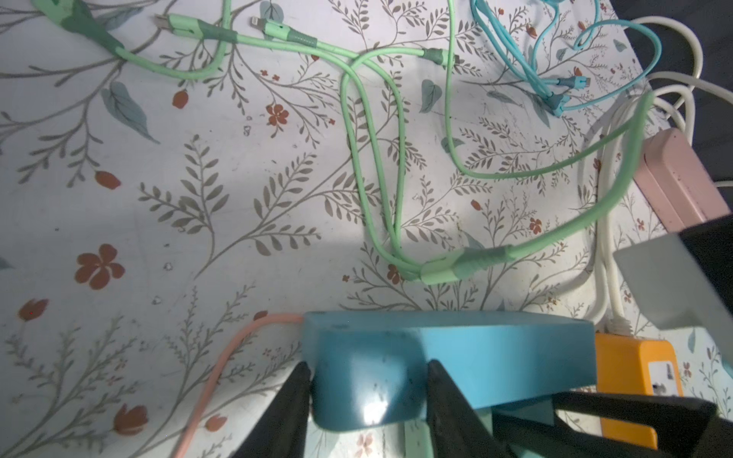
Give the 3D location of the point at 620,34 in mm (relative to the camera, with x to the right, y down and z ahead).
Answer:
(349, -250, 352)

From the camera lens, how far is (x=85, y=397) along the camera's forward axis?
10.0 cm

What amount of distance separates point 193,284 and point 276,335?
0.148 feet

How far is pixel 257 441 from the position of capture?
6.2 cm

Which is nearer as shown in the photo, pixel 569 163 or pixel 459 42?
pixel 459 42

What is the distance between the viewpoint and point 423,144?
0.614 feet

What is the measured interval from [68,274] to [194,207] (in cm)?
5.1

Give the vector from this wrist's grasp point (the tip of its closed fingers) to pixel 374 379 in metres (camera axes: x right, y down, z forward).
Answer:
(0.003, -0.003, -0.009)

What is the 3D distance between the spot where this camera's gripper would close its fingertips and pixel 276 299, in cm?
6.1

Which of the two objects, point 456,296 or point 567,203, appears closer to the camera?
point 456,296

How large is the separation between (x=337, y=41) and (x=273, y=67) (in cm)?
5.1

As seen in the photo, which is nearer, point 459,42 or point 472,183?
point 472,183

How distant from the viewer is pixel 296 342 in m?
0.132

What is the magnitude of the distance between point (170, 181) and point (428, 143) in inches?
6.28

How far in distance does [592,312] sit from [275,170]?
27.5cm

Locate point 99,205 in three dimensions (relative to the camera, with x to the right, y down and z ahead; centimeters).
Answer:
(-11.8, -0.9, 11.3)

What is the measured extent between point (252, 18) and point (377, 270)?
6.41 inches

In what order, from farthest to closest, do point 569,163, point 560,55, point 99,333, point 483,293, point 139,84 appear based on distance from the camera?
point 560,55 → point 569,163 → point 483,293 → point 139,84 → point 99,333

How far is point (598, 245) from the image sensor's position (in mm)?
237

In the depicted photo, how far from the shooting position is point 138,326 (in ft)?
0.361

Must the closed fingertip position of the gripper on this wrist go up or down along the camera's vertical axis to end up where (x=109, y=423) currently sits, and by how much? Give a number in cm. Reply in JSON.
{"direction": "down", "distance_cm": 2.2}

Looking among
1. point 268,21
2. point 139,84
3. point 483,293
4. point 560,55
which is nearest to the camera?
point 139,84

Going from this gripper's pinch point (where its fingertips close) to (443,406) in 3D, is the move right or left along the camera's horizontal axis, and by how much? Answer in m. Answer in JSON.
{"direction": "right", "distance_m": 0.022}

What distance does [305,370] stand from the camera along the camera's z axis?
0.089 meters

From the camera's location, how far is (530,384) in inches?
4.58

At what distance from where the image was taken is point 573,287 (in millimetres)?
218

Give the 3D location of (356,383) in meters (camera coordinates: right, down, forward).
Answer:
(-0.003, 0.047, 0.084)
